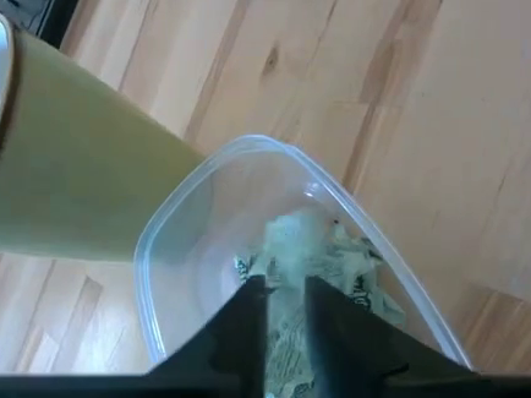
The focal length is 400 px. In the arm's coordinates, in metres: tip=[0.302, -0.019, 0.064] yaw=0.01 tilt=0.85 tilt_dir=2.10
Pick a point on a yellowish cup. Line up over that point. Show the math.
Yellowish cup: at (26, 172)
Where the gripper would land: (354, 319)
Gap right in the image ~ -0.083 m
Gap up in the image ~ 0.045 m
Image right, in the arm's axes = (cos(yaw), sin(yaw)) = (cos(0.01), sin(0.01)) = (1.000, 0.010)
Image up, in the arm's axes = (-sin(yaw), cos(yaw)) = (-0.010, 1.000)
Move = gap right * image right + gap up * image up = -0.083 * (1.000, 0.010) + 0.045 * (-0.010, 1.000) = (-0.083, 0.044) m
New position = tip + move = (0.302, -0.019) + (-0.083, 0.044) = (0.219, 0.025) m
Length of the move = sqrt((-0.083)**2 + 0.044**2) = 0.094 m
Lined up to begin with (within 0.02 m)? 0.094 >= 0.02, so no
